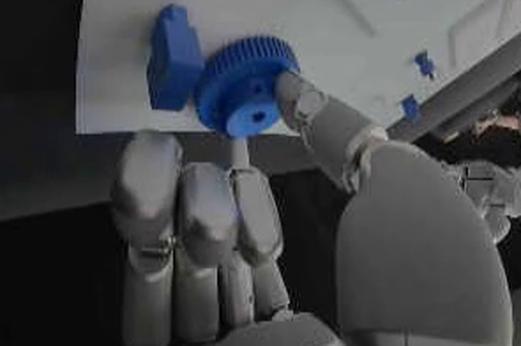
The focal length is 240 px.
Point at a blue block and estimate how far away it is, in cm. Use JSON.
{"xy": [175, 66], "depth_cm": 6.3}
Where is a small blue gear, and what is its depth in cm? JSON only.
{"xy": [237, 90], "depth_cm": 11.0}
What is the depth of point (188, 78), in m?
0.070
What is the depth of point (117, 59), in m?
0.077
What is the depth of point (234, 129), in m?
0.120
